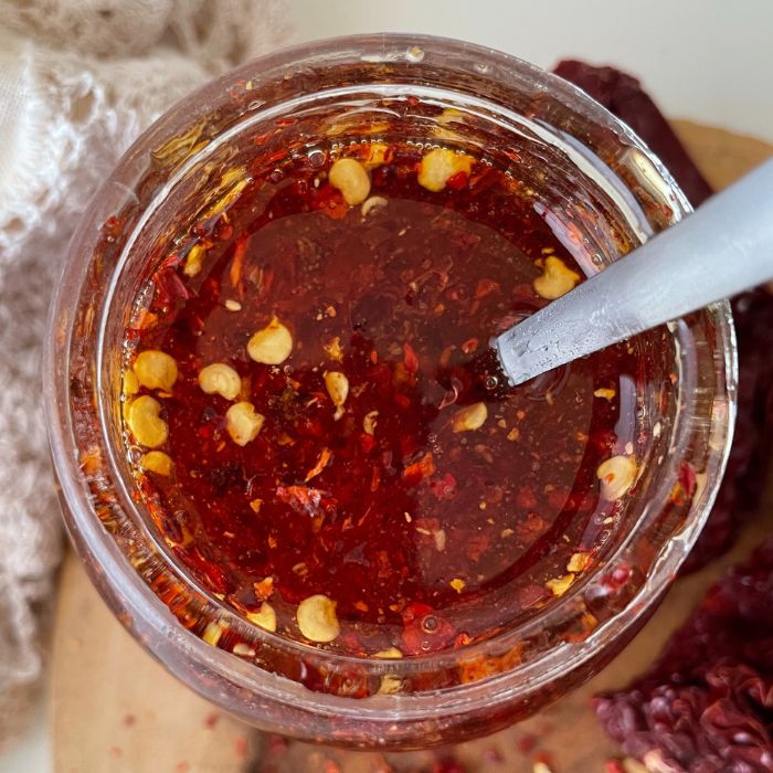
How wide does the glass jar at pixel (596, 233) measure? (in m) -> Approx. 0.064 metres
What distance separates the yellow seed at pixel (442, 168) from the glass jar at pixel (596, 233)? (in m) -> Approx. 0.016 metres
